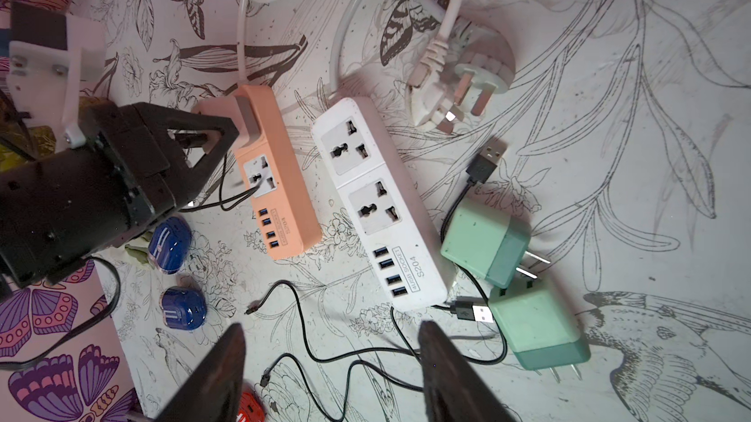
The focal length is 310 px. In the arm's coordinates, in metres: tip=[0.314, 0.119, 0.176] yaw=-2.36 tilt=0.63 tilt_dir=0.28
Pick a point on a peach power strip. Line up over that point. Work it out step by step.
Peach power strip: pixel (286, 219)
Going straight down, the gripper lands at: (450, 204)
Offset right in the image ≈ -0.139 m
Offset up in the image ≈ -0.030 m
Image right, in the arm's axes = (cos(yaw), sin(yaw)) = (cos(-2.36), sin(-2.36)) = (-0.710, -0.704)
Image up, in the arm's axes = (-sin(yaw), cos(yaw)) = (0.704, -0.710)
Move = offset right × image right + offset up × image up = -0.139 × (-0.710, -0.704) + (-0.030) × (0.704, -0.710) = (0.078, 0.119) m
Target = tip + move = (0.314, 0.119) + (0.078, 0.119) = (0.392, 0.238) m
Length of the move = √(0.078² + 0.119²) = 0.142 m
Lined up before the move (within 0.02 m)? 0.142 ≥ 0.02, so no
